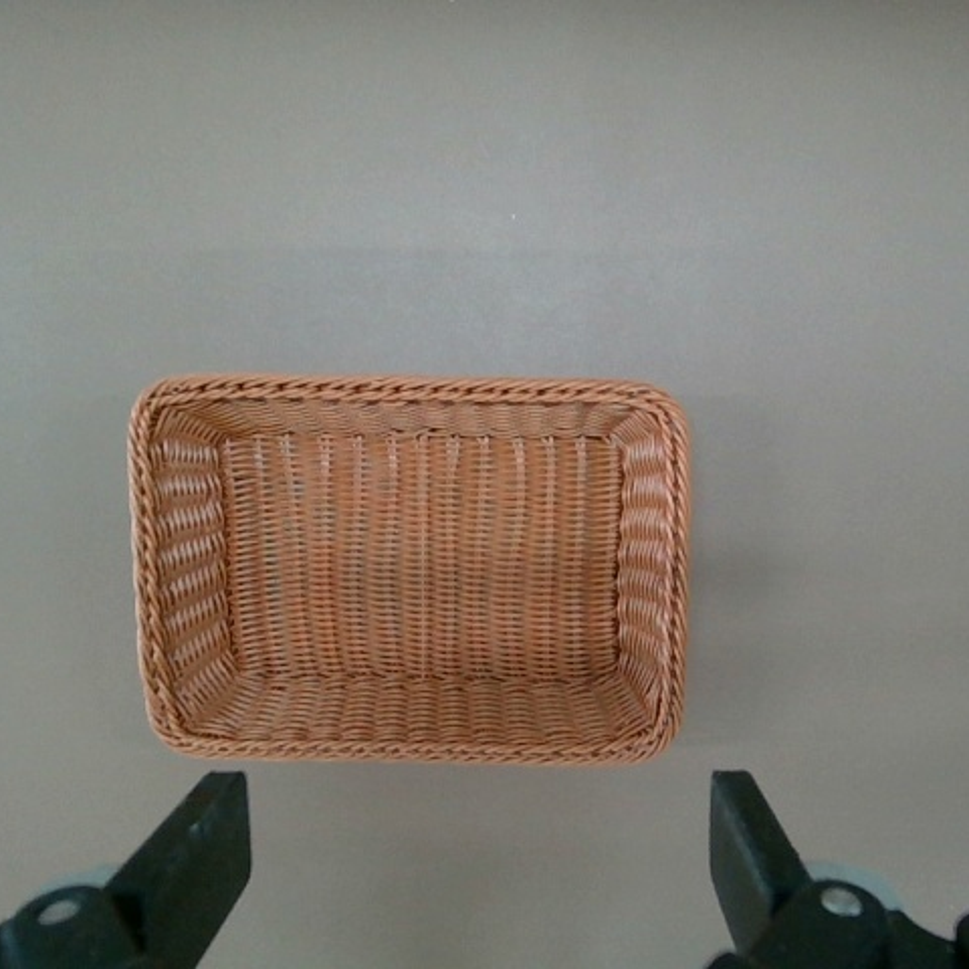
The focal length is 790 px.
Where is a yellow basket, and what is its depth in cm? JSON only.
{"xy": [392, 566], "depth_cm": 53.7}
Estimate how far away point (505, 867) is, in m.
0.564
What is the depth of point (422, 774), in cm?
55.6
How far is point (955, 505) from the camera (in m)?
0.538
